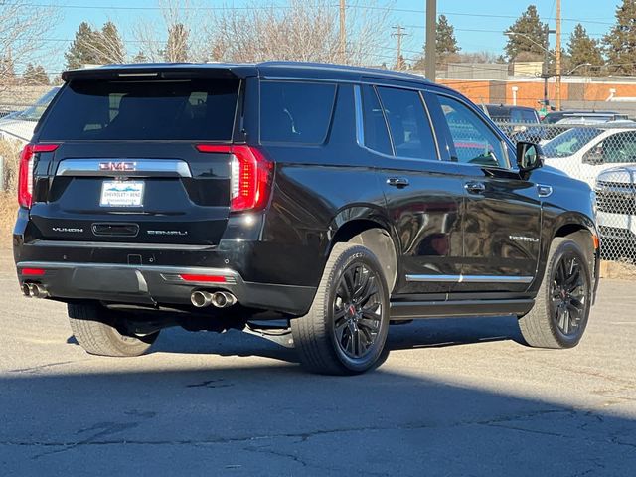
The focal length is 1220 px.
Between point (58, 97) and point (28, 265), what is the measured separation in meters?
1.17

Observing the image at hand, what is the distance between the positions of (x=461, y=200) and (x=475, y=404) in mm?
2027

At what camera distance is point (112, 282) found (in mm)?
7430

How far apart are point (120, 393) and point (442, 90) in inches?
136

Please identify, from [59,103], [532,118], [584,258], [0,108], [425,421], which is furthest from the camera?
[532,118]

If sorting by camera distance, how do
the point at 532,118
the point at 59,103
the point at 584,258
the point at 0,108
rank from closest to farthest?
the point at 59,103 → the point at 584,258 → the point at 0,108 → the point at 532,118

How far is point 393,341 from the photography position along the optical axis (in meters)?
10.1

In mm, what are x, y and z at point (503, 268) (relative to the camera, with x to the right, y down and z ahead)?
(1405, 230, 9273)

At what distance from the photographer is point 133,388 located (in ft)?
24.7

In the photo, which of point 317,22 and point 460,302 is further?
point 317,22

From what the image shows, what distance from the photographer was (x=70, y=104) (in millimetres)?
8039

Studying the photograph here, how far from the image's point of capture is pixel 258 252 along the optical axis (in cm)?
729

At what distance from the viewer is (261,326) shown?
8.19 metres

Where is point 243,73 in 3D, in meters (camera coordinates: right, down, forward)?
(-0.46, -1.02, 7.58)

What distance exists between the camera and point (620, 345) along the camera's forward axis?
33.0 feet

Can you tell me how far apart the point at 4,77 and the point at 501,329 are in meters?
13.7

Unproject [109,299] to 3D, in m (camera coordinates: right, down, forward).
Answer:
(-1.29, 0.38, 7.59)

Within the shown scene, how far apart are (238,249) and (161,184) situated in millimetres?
648

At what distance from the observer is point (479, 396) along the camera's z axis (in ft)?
24.8

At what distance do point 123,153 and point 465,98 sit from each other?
3.00 metres

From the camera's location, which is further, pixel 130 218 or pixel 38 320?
pixel 38 320

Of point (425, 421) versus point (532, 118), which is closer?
point (425, 421)

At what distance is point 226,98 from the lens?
759cm
